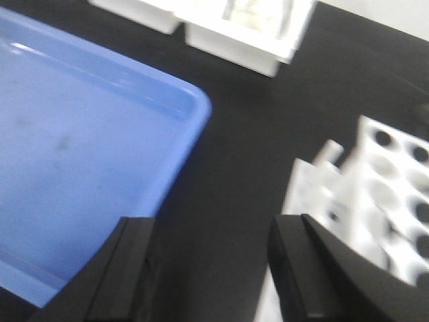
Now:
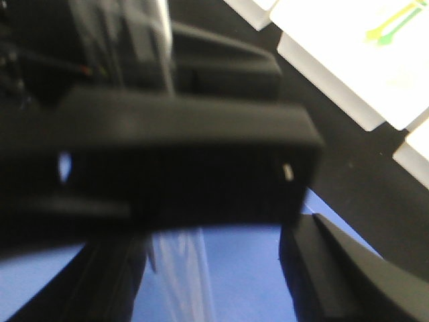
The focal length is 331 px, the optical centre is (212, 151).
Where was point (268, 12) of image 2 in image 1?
out of view
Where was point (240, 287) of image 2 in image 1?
[107, 126]
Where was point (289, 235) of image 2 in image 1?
on the gripper
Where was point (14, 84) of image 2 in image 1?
out of view
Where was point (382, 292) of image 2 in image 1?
on the gripper
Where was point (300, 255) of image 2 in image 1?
on the gripper
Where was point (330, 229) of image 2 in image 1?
on the gripper
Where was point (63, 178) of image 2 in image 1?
on the gripper
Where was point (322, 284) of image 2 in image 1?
on the gripper
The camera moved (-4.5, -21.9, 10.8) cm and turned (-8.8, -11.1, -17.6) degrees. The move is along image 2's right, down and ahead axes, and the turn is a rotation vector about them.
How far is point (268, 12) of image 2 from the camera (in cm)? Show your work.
In image 1: out of view, so can't triangulate
Depth ≈ 30.7 cm
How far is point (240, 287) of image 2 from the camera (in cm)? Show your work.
In image 1: (107, 126)
Lens distortion: small
Without the rotation = (107, 126) rotated by (8.8, 11.1, 17.6) degrees = (191, 56)
Parallax in y = 56 − 287 = -231 px
Pixels from centre = 56 − 151 = -95 px
Depth = (focal length × move down − pixels from centre × move ahead) ÷ parallax = (331 × (-21.9) − (-95) × 10.8) ÷ (-231) = (-7248.9 − (-1026)) ÷ (-231) = -6222.9 ÷ (-231) = 26.9 cm
